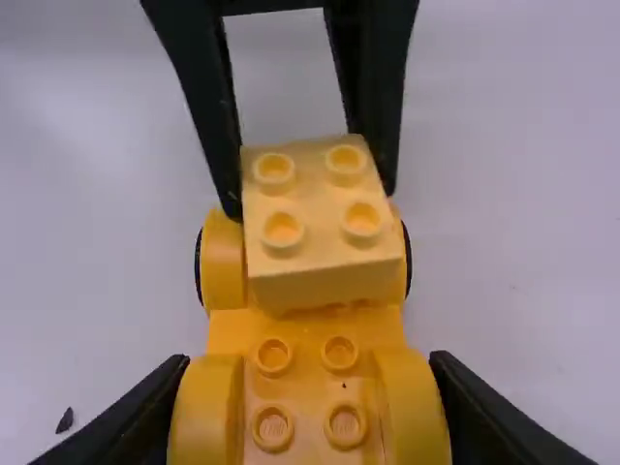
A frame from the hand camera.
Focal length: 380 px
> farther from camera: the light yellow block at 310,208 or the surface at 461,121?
The surface at 461,121 is more distant.
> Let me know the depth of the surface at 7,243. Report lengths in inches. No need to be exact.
Roughly 6 inches.
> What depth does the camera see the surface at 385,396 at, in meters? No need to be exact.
Around 0.08 meters.
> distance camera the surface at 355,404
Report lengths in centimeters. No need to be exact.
9 centimeters from the camera.
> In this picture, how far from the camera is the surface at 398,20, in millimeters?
Maybe 82 millimeters.
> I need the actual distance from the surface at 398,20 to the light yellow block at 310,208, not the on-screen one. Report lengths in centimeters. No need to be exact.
Roughly 5 centimeters in a straight line.
